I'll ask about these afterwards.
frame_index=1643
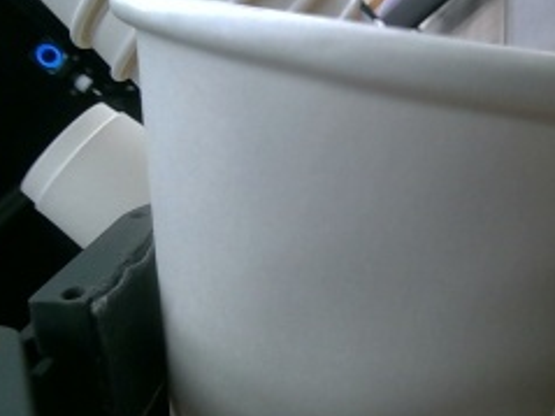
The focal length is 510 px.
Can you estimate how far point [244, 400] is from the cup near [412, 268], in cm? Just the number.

3.1

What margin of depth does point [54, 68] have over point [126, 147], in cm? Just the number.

115.3

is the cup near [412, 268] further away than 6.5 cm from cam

nope

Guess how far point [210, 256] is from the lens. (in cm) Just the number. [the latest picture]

6.1

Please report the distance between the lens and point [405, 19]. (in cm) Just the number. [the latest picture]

320.4

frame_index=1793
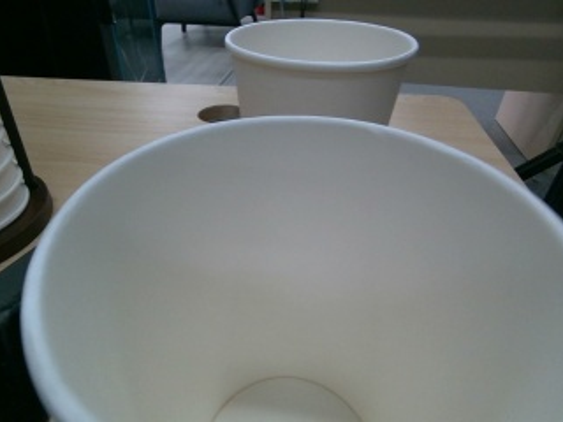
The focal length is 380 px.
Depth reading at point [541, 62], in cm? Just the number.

142.8

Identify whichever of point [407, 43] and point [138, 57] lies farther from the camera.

point [138, 57]

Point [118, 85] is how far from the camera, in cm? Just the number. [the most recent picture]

45.5

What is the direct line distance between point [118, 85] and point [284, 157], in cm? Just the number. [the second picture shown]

42.5

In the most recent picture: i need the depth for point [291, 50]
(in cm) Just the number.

21.6

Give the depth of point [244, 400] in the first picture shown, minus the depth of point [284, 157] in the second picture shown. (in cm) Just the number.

-3.8

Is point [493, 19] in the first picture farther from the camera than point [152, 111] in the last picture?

yep

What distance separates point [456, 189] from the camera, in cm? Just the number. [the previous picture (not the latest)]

4.6

